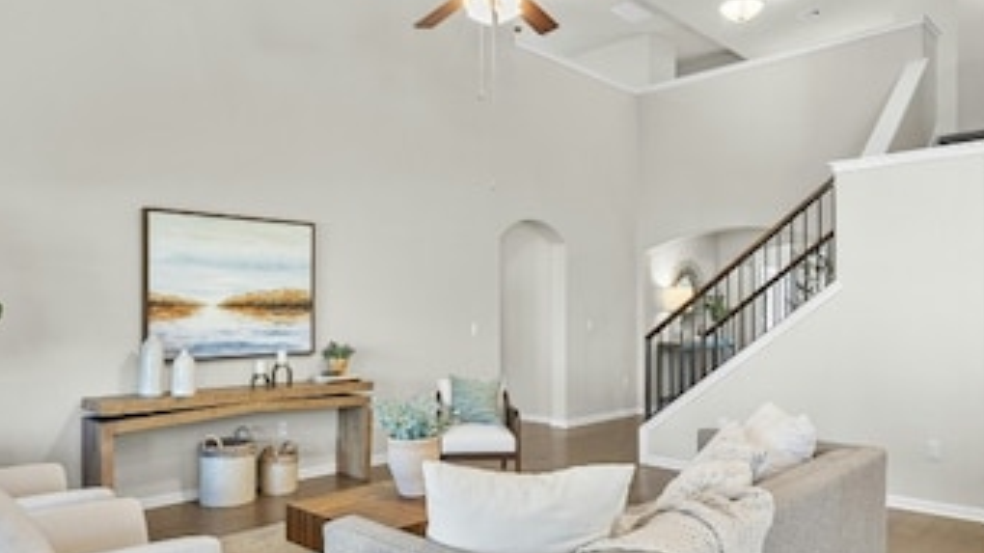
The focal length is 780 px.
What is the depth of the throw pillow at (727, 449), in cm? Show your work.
Endpoints: (693, 457), (761, 457)
True size ≈ 24.9 cm
Apparent size = 761 - 693 = 68 px
Distance = focal length * true size / apparent size = 780 * 24.9 / 68 = 285.6 cm
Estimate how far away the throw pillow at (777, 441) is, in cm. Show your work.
Endpoints: (766, 403), (766, 479)
True size ≈ 30.0 cm
Apparent size = 479 - 403 = 76 px
Distance = focal length * true size / apparent size = 780 * 30.0 / 76 = 307.9 cm
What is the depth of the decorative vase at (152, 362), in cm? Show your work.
Endpoints: (151, 335), (151, 397)
True size ≈ 39.0 cm
Apparent size = 397 - 335 = 62 px
Distance = focal length * true size / apparent size = 780 * 39.0 / 62 = 490.6 cm
